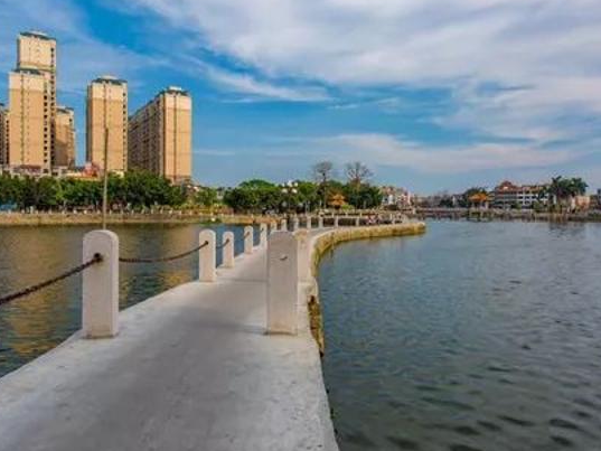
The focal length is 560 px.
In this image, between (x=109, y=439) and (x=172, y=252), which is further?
(x=172, y=252)

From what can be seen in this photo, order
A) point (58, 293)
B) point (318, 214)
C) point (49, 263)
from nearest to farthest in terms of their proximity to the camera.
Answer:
point (58, 293) < point (49, 263) < point (318, 214)

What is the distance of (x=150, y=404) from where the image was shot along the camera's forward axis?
5.13 metres

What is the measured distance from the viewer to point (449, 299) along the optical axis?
57.3 ft

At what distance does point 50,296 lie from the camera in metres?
17.4

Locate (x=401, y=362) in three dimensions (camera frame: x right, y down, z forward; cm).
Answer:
(179, 244, 1009)

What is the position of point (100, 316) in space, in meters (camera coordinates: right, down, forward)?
(-2.75, 1.25, 7.66)

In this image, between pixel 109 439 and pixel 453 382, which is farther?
pixel 453 382

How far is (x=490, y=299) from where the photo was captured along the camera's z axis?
1739 cm

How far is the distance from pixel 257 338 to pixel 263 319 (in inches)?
50.8

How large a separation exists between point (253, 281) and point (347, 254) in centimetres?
2079

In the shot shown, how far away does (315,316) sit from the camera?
32.6 ft

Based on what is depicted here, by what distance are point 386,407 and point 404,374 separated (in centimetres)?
166

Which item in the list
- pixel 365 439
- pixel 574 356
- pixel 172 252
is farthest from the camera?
pixel 172 252

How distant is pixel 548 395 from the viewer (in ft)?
27.6

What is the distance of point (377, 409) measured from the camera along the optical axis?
7727 mm

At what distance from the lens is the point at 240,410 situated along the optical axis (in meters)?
5.06

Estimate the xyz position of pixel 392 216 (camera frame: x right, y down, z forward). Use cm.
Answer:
(1238, -119, 7602)

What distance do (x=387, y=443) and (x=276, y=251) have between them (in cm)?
297

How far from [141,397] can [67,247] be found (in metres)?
36.6

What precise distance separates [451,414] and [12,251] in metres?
35.1

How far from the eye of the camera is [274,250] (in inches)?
319

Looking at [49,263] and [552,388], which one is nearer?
[552,388]
